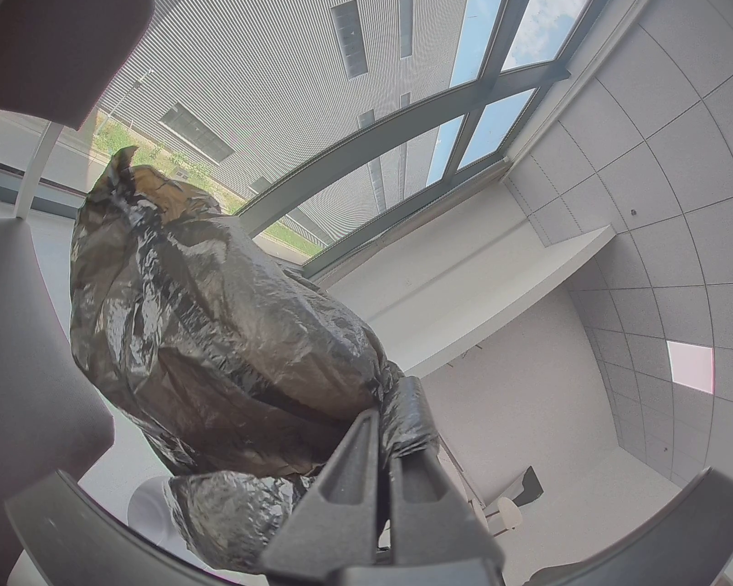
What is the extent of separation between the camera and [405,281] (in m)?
2.950

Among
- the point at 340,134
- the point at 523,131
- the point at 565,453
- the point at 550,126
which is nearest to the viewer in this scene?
the point at 340,134

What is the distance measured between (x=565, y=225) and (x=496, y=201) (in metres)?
0.966

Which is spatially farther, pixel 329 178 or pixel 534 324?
pixel 534 324

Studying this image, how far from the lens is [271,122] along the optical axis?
0.843 metres

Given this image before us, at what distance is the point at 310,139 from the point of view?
1.074m

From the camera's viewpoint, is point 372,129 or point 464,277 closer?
point 372,129

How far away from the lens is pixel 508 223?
9.021ft

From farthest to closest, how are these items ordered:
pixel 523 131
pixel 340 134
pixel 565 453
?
pixel 565 453 > pixel 523 131 > pixel 340 134

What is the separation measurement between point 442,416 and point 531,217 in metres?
2.841

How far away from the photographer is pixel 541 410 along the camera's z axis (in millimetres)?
2511

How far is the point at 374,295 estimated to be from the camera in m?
3.011

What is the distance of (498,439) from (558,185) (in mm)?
3199

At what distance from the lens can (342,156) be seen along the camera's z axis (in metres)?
1.196

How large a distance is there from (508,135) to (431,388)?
3.100 metres

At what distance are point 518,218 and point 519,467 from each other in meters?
3.548

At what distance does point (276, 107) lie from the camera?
77.9 cm

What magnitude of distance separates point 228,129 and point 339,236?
1873mm

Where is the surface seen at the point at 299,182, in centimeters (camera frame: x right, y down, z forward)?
(-37.8, -61.4, 122.3)

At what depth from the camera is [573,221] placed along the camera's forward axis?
1.936m

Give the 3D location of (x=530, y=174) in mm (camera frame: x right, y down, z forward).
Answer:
(1920, -1388, 2205)

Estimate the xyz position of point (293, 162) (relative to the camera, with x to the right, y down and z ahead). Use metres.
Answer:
(-0.407, -0.716, 1.171)

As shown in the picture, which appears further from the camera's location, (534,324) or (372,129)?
(534,324)
